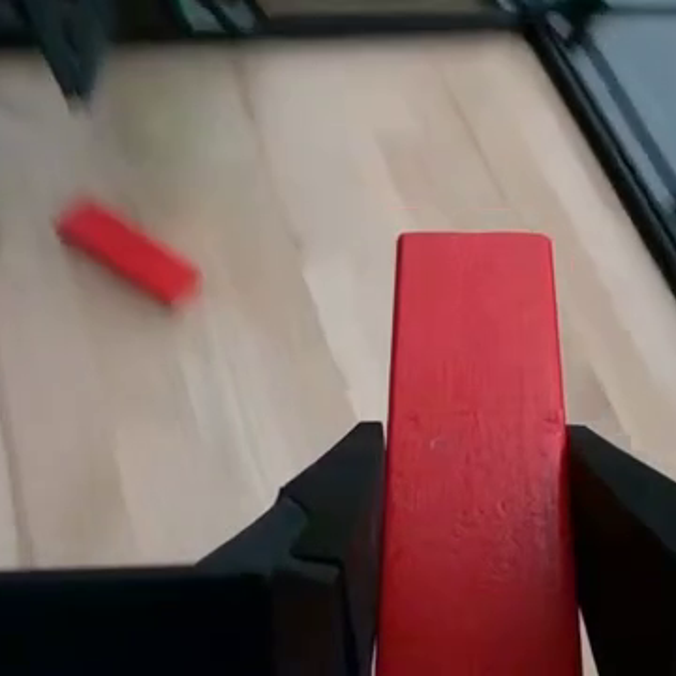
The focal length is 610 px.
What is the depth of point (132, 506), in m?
0.334
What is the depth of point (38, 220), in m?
0.386
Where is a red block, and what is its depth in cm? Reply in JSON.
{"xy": [470, 376], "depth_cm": 9.8}
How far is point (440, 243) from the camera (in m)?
0.110
